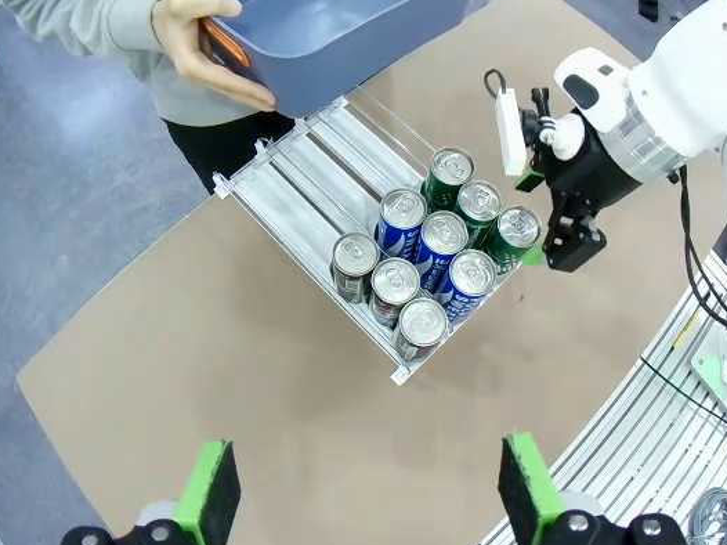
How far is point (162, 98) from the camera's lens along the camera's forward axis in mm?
715

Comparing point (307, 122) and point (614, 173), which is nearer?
point (614, 173)

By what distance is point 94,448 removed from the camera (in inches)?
22.73

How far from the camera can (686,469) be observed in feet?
1.91

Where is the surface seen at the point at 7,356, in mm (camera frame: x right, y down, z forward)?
(-1298, 290, 1470)

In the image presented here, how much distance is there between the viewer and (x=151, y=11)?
418mm

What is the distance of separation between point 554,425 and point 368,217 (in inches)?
14.88

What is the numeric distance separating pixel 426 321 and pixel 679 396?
433mm

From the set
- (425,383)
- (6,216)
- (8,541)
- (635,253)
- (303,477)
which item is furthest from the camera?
(6,216)

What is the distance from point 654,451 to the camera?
0.59 metres

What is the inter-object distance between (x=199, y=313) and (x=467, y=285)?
35.5cm

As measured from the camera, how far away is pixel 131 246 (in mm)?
1631

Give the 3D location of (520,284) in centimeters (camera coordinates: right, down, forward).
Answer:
(21.6, 1.5, 66.2)

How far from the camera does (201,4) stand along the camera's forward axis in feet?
1.29

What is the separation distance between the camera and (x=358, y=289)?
1.884 ft

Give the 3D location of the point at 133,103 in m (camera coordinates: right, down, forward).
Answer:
(-0.951, -0.707, 1.833)

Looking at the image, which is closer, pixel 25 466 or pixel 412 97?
pixel 412 97

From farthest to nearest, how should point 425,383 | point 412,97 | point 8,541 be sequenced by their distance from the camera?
point 8,541 > point 412,97 > point 425,383

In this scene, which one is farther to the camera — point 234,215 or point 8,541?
point 8,541

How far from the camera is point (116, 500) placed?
0.56 metres

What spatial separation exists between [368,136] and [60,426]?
0.62 meters

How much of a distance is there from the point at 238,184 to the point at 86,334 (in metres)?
0.31

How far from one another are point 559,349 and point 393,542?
0.34 m
